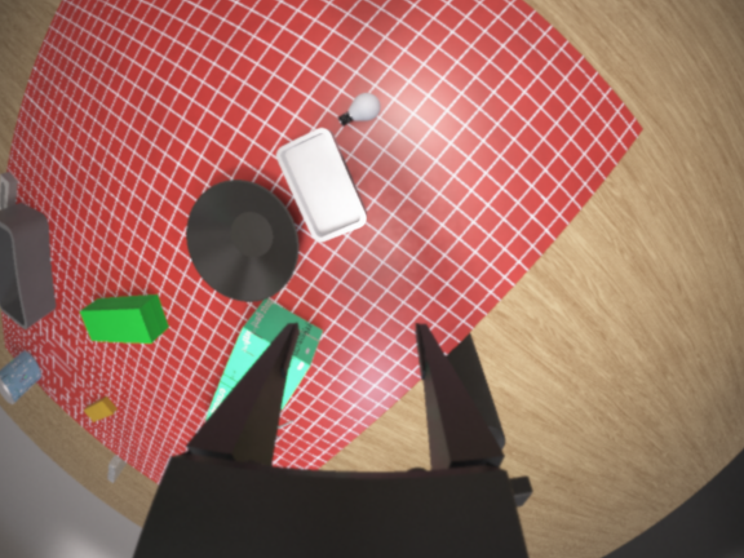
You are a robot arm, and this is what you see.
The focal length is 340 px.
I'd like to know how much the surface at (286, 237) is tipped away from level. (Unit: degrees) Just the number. 42
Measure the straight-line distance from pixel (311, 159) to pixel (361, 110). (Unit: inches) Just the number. 3
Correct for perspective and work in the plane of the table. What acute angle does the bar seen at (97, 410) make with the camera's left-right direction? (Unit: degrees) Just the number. 28
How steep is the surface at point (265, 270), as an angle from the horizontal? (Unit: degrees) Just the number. 42
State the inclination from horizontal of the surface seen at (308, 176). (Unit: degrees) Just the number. 0
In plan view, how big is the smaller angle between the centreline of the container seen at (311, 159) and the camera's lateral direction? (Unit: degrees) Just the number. 67
